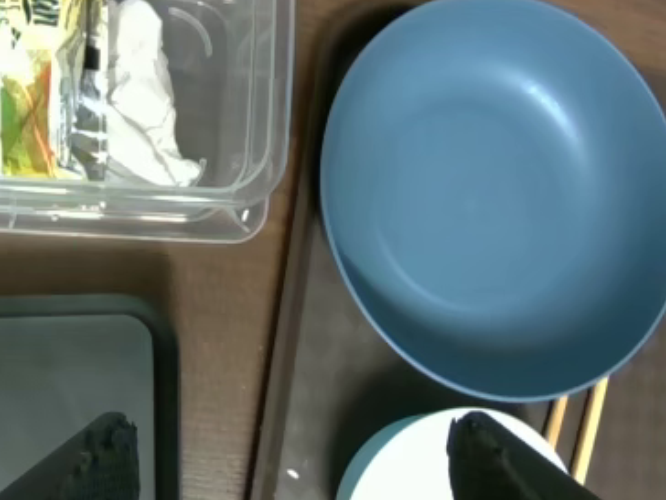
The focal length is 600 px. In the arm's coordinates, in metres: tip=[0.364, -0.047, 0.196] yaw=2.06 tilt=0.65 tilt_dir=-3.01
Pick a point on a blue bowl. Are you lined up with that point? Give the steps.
Blue bowl: pixel (507, 198)
Going straight down, the gripper lands at: (181, 361)
Offset right in the image ≈ 0.181 m
Offset up in the image ≈ 0.091 m
Image right, in the arm's axes = (cos(yaw), sin(yaw)) = (cos(2.06), sin(2.06)) = (-0.470, 0.883)
Image up, in the arm's axes = (-sin(yaw), cos(yaw)) = (-0.883, -0.470)
Move = offset right · image right + offset up · image up = 0.181 · (-0.470, 0.883) + 0.091 · (-0.883, -0.470) = (-0.165, 0.117) m
Target = tip + move = (0.364, -0.047) + (-0.165, 0.117) = (0.199, 0.070) m
Distance to move = √((-0.165)² + 0.117²) = 0.202 m
Lined up (within 0.02 m)? 0.202 ≥ 0.02, so no
